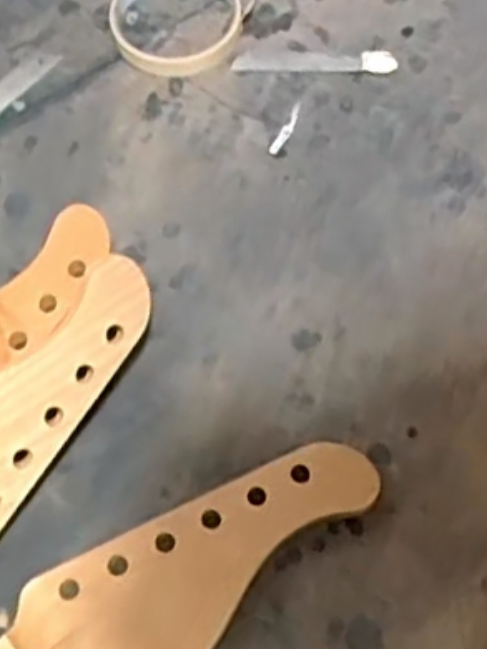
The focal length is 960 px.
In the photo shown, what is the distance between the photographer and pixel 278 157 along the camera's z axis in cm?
56.3

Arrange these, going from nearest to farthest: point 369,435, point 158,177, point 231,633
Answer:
point 231,633 < point 369,435 < point 158,177

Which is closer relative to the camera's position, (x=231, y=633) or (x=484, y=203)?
(x=231, y=633)

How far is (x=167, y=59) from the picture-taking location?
57.3 cm

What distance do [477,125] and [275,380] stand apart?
0.20 meters

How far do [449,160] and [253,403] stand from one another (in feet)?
0.62

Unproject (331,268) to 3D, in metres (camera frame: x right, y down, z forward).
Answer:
(0.050, -0.032, 0.539)

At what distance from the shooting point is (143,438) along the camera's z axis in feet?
1.63

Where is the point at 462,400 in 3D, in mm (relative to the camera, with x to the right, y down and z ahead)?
(115, 39, 507)

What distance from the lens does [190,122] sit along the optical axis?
1.871 feet

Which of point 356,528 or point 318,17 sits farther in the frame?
point 318,17

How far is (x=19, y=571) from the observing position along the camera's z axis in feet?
1.55

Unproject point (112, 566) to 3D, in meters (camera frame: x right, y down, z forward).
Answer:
(-0.061, 0.113, 0.460)

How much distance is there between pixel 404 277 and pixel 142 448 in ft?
0.57

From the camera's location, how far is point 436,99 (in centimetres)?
58.1

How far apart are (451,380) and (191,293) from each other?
0.484ft

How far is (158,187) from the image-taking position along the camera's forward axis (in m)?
0.56

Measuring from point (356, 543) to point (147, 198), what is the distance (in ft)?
0.73

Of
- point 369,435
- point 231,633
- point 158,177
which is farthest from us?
point 158,177

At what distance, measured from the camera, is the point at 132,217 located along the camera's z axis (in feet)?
1.79

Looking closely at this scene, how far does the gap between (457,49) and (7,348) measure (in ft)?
1.09

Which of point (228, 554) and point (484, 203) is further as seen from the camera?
point (484, 203)

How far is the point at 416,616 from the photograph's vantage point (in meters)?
0.46
